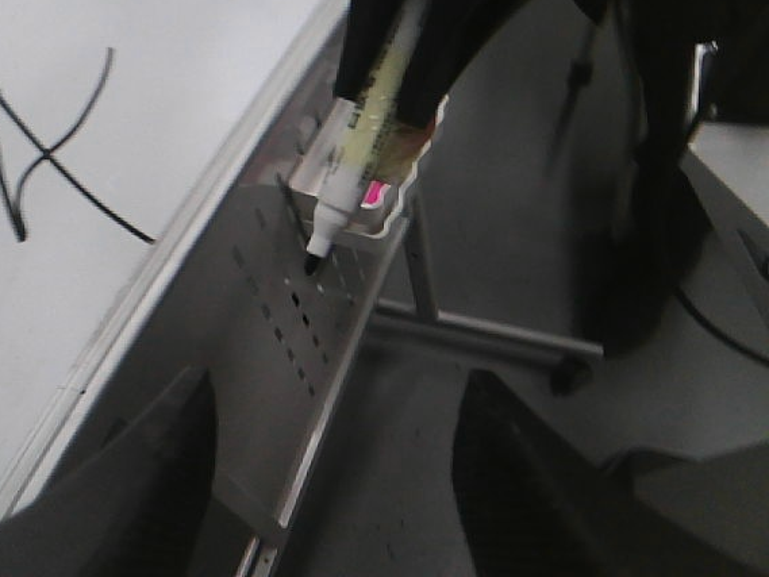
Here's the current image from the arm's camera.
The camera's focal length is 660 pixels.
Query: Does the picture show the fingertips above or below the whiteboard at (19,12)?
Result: In the picture, the fingertips are below the whiteboard at (19,12).
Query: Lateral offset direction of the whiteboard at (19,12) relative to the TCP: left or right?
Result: To center on the whiteboard at (19,12), the arm must translate left.
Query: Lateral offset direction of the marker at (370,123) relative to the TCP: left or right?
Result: To center on the marker at (370,123), the arm must translate right.
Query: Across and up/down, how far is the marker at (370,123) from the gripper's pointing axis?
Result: The alignment correction needed for the marker at (370,123) in the gripper frame is 1.3 centimeters to the right and 2.8 centimeters up.
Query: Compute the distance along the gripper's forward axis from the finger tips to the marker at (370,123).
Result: Along the tool axis, the marker at (370,123) sits beyond the tool tip by 11.4 centimeters.
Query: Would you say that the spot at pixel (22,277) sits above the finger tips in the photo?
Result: Yes.
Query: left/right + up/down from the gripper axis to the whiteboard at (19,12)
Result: Aligning the claw with the whiteboard at (19,12) in the gripper's own frame takes 16.4 centimeters to the left and 5.3 centimeters up.
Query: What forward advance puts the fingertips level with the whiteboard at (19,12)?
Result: In the pointing direction, the distance still to close between the jaws and the whiteboard at (19,12) is 27.8 centimeters.
